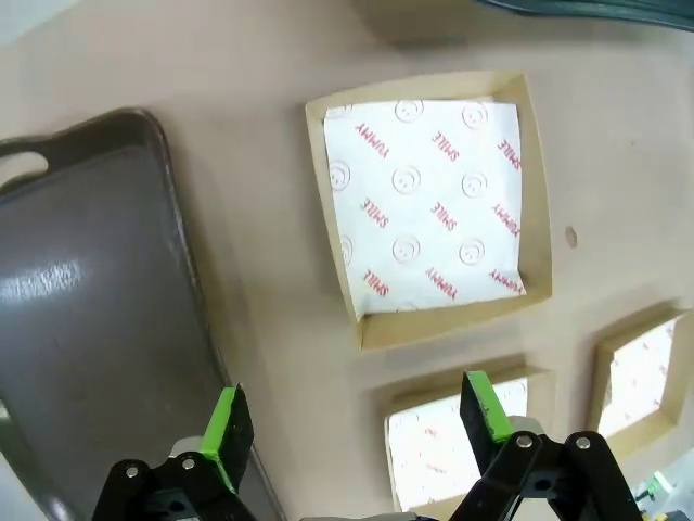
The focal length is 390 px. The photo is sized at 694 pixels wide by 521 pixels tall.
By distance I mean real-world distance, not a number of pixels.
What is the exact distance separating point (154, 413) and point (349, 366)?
0.155m

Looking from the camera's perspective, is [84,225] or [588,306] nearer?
[84,225]

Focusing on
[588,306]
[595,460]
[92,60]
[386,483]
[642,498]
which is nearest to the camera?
[595,460]

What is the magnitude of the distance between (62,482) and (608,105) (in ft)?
1.964

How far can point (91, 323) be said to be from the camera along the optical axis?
23.9 centimetres

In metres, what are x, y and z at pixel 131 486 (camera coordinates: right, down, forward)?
(-0.054, 0.056, 0.078)

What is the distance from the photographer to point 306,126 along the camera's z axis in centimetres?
22.2

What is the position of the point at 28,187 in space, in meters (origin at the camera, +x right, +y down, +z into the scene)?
(-0.229, -0.057, 0.213)

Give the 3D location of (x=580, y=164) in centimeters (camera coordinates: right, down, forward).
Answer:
(16.8, -7.3, 24.0)

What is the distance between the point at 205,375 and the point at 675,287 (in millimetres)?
410

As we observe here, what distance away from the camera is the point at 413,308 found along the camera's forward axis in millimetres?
256

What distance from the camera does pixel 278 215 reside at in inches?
9.28

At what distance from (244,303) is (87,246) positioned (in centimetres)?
11.8

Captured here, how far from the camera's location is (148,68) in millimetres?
205

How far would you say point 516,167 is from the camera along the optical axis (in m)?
0.236

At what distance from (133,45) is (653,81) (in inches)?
15.48

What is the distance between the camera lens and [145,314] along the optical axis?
24.0 centimetres

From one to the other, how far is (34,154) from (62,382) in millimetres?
179

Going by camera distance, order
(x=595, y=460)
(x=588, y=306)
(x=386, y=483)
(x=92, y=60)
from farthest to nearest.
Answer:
(x=386, y=483)
(x=588, y=306)
(x=92, y=60)
(x=595, y=460)

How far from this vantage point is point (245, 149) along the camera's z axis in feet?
0.735

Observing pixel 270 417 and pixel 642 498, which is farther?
pixel 642 498

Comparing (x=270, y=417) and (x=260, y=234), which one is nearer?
(x=260, y=234)

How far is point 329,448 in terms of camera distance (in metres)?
0.282
